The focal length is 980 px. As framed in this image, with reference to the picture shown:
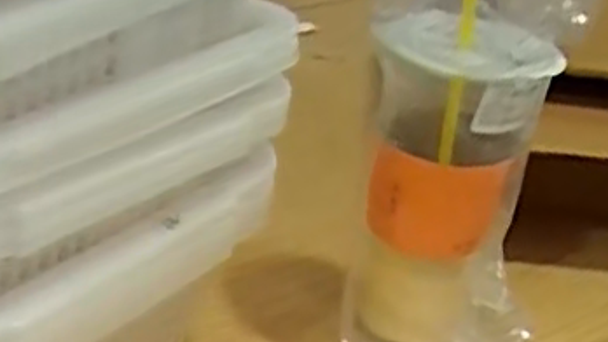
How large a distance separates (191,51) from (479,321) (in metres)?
0.26

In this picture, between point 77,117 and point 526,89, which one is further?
point 526,89

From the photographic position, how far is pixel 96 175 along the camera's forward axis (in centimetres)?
35.2

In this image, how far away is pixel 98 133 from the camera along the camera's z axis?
0.34 metres

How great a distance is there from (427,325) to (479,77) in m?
0.16

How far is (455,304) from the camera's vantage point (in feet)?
1.86

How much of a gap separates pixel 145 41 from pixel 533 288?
15.35 inches

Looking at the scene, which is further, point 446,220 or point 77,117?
point 446,220

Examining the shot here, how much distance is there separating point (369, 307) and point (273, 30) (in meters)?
0.20

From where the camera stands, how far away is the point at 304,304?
60.6cm

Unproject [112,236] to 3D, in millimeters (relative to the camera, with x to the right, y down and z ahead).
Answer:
(-78, 27, 397)

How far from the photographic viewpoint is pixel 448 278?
21.87 inches

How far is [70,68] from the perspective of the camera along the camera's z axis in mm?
342

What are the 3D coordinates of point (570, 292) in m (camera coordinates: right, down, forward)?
(0.170, 0.080, 0.671)

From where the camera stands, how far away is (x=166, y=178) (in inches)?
15.26

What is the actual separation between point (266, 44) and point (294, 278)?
237 mm

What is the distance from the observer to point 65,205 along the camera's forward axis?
342 millimetres

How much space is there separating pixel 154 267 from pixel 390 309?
19.8 cm

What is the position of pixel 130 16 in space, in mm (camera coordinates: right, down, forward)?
(-61, -54, 341)

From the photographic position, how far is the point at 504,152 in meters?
0.52
